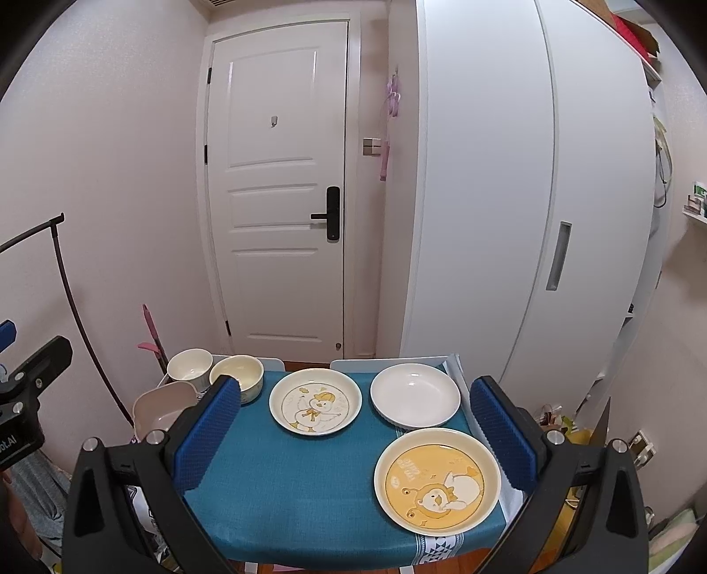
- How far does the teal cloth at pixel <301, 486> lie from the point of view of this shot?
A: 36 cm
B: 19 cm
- A
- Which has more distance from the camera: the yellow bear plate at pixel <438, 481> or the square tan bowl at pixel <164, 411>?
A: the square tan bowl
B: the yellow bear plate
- A
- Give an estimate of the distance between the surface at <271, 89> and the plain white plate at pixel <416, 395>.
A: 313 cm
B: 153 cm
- B
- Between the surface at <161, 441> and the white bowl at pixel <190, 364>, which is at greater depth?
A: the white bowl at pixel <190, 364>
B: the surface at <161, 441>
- A
